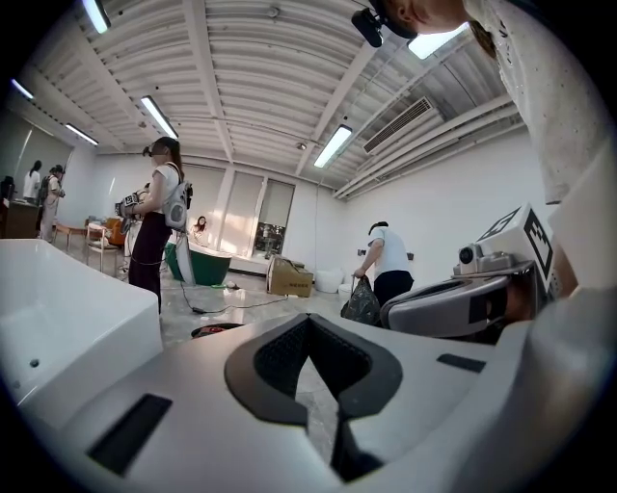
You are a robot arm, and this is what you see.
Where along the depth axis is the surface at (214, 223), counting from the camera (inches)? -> 123.8 in.
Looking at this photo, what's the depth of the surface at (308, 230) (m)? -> 3.780 m.
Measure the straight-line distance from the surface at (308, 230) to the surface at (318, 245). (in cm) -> 47.5 cm.
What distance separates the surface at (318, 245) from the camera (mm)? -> 3828 mm.
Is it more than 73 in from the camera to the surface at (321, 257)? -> Yes.
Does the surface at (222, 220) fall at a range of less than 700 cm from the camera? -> Yes.
